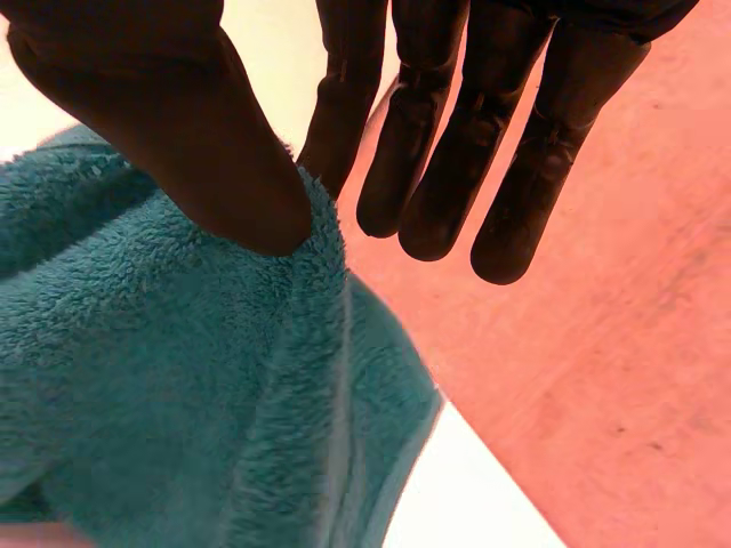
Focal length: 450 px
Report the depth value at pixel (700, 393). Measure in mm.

491 millimeters

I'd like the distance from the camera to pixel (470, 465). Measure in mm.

577 millimeters

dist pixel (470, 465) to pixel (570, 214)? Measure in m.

0.362 meters

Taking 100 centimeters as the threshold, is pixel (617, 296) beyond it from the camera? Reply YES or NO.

NO

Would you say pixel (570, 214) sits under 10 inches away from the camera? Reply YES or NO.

NO

